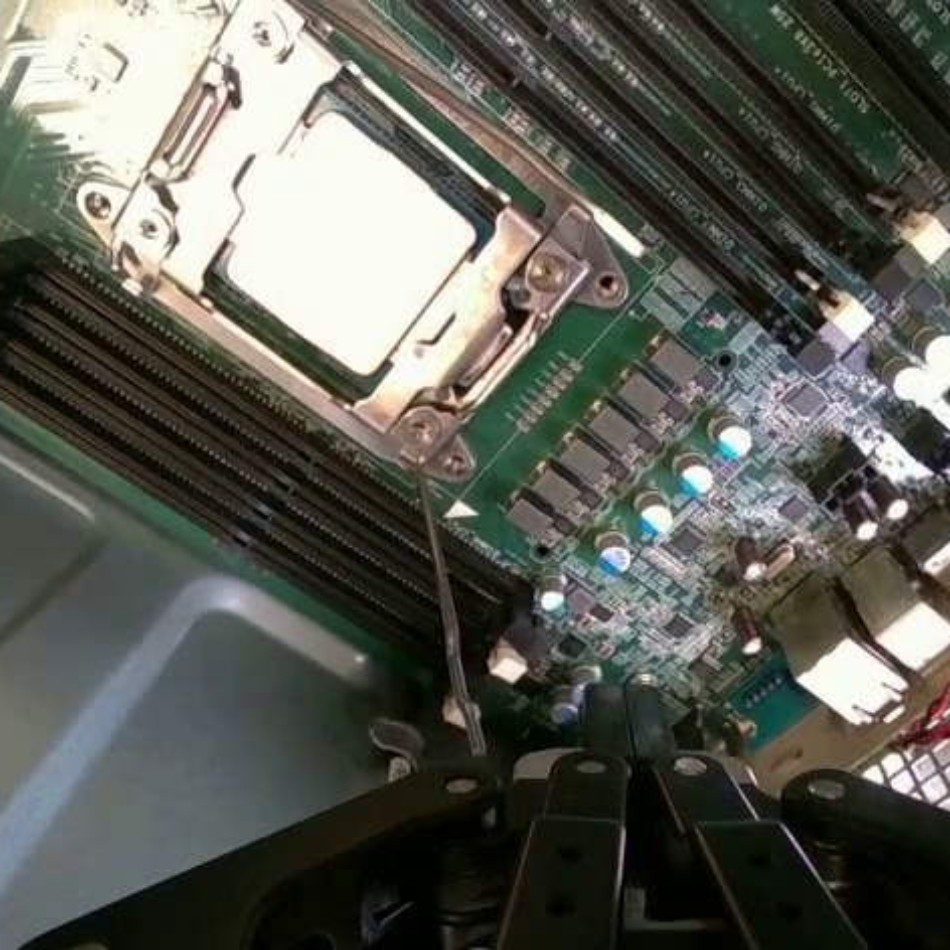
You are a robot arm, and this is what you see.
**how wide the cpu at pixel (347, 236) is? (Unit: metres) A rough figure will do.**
0.04 m.

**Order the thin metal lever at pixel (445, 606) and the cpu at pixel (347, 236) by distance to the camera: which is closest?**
The cpu.

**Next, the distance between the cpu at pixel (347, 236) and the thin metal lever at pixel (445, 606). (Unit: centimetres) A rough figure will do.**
9 cm.

